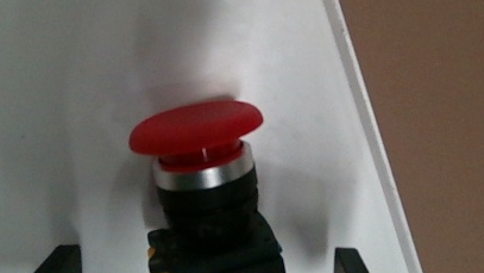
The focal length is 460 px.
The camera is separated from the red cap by thirteen centimetres.
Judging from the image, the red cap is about four centimetres long.
